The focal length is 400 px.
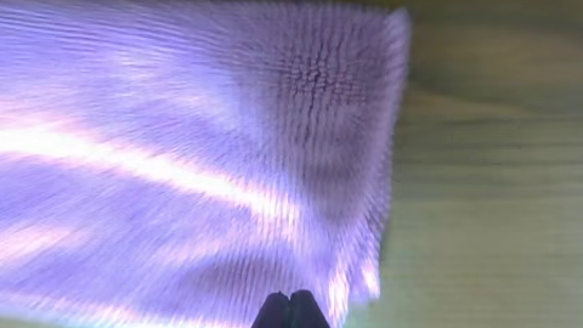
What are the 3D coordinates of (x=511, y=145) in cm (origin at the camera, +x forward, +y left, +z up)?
(12.9, -7.1, 0.6)

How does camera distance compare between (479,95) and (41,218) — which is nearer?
(479,95)

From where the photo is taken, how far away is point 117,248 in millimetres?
146

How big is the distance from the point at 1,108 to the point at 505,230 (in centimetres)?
17.8

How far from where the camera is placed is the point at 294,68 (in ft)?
0.404

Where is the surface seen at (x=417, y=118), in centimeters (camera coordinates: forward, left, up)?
(12.7, -4.0, 1.4)

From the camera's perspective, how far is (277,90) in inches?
4.93

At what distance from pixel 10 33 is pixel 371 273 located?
14.6 centimetres

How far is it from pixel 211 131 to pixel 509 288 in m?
0.121

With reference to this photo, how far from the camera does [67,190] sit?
14.0cm

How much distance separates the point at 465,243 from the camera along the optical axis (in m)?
0.140

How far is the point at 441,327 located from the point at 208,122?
0.117 metres

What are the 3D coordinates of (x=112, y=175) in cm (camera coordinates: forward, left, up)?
(13.7, 6.3, -0.4)

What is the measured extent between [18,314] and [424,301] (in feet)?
0.540

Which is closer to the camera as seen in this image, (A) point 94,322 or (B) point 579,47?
(B) point 579,47

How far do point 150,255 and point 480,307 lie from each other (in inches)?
4.96

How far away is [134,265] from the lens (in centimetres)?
14.8

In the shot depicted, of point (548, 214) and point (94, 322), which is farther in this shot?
point (94, 322)

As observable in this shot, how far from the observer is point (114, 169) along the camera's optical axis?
136 millimetres

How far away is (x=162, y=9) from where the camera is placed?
0.395ft

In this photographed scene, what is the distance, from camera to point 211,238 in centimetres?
14.1
